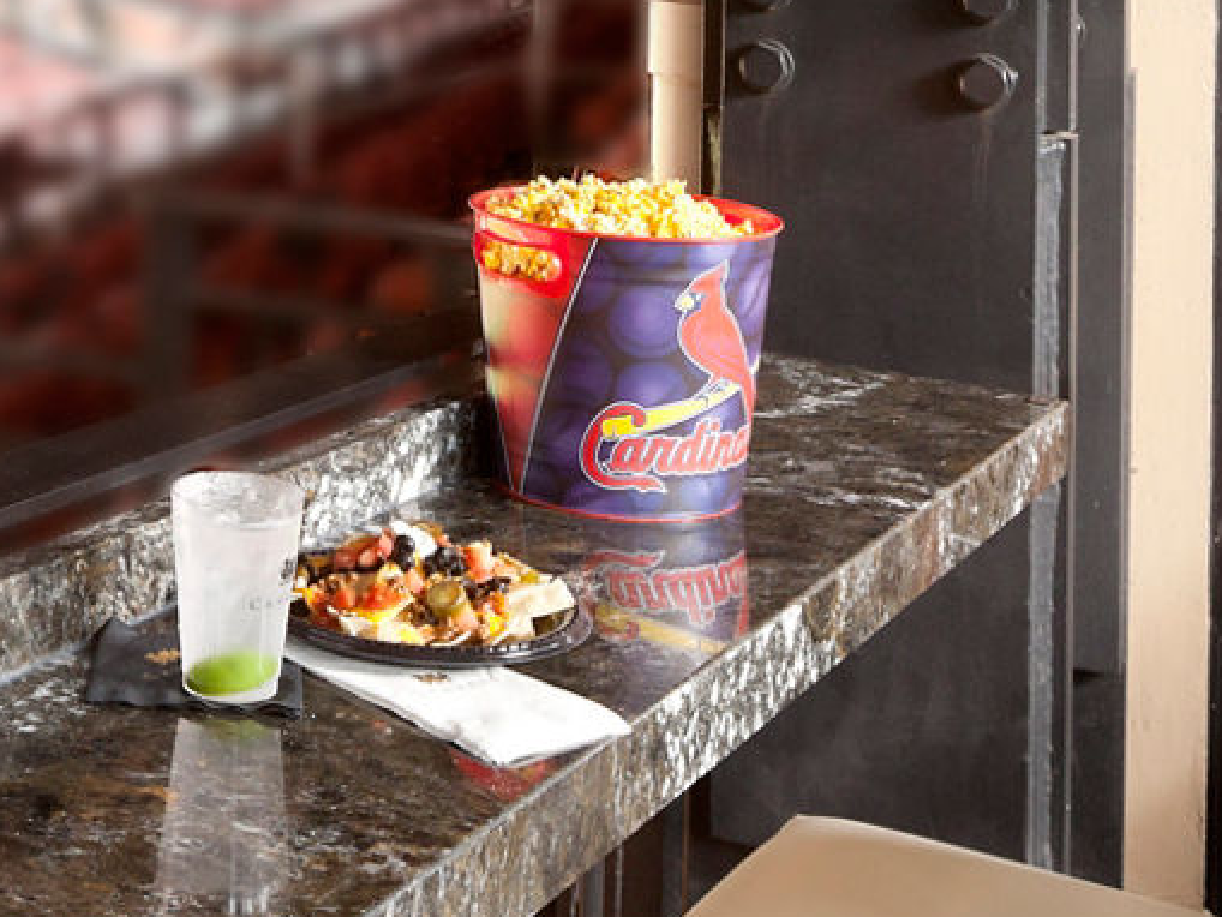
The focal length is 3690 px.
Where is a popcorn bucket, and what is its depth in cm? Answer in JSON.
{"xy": [623, 358], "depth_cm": 225.5}
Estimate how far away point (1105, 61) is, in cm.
295.6
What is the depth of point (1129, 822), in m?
3.123
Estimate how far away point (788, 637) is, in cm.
213.8
